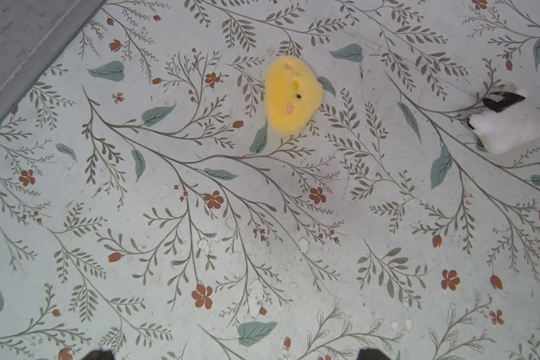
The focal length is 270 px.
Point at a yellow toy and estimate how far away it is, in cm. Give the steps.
Location: (294, 88)
Edges: (294, 57), (294, 134)
Size in the image = 134 − 57 = 77 px
Physical size ≈ 6.0 cm
Distance = focal length × physical size / size in the image = 270 × 6.0 / 77 = 21.0 cm
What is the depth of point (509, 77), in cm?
25.0
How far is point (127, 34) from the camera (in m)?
0.252
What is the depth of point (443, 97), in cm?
24.6
